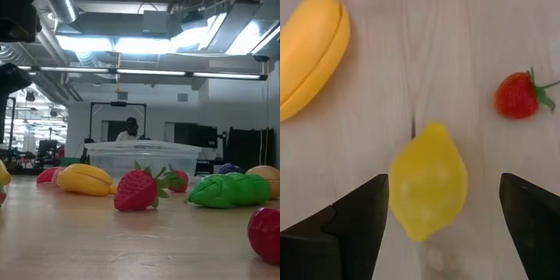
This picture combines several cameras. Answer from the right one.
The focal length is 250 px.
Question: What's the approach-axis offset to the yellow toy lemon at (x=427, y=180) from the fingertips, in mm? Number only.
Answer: 8

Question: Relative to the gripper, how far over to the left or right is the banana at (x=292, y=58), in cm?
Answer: left 7.5

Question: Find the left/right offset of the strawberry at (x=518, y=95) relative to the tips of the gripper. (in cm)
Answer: right 4.7

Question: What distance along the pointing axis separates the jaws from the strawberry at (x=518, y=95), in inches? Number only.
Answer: 1.8

